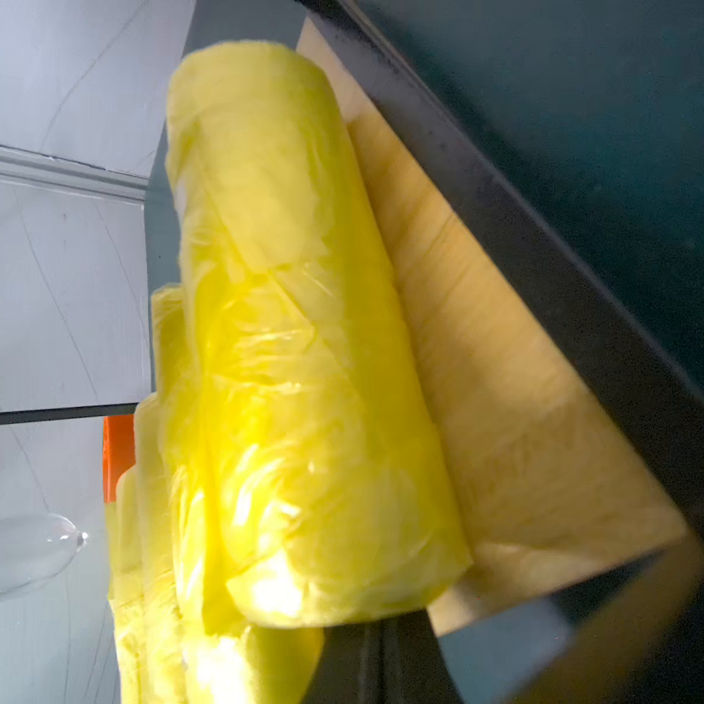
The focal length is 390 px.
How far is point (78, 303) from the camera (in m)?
0.593
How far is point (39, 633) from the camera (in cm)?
50.4
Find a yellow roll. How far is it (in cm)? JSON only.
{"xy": [344, 546], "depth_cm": 7.0}
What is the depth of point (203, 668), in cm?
11.8
